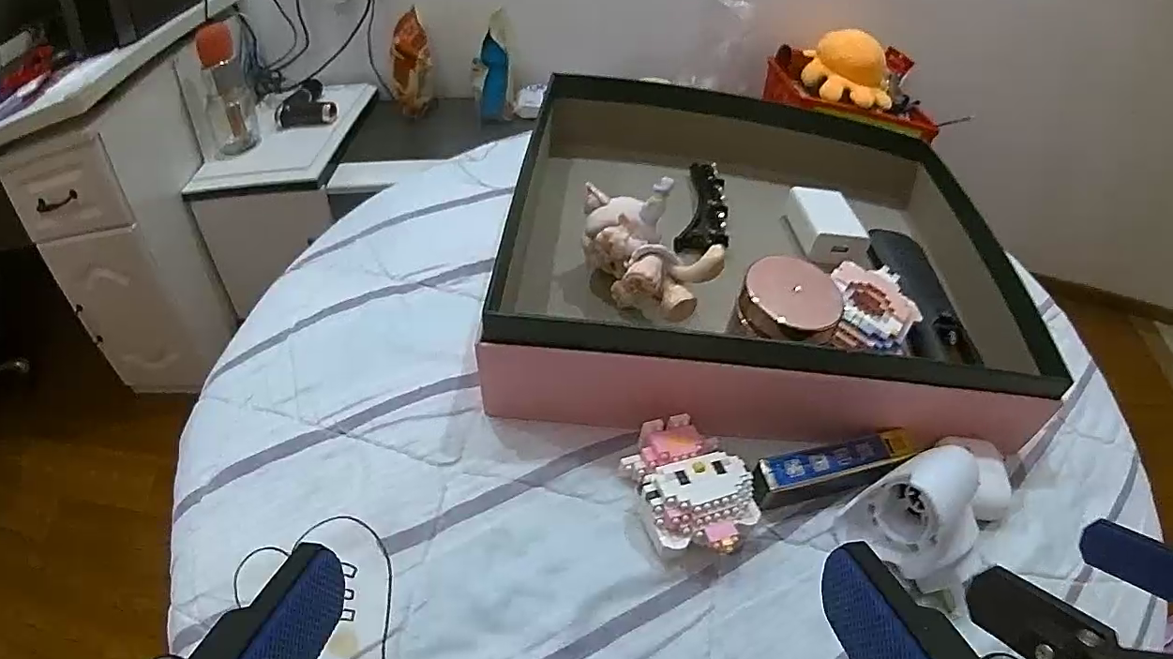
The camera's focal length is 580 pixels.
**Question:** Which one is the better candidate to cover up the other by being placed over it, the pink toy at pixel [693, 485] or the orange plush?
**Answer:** the orange plush

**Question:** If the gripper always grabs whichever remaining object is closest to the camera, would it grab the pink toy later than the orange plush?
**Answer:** no

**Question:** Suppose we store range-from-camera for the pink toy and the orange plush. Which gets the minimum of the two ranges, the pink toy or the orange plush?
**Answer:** the pink toy

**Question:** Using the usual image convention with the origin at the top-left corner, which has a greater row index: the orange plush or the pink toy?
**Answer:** the pink toy

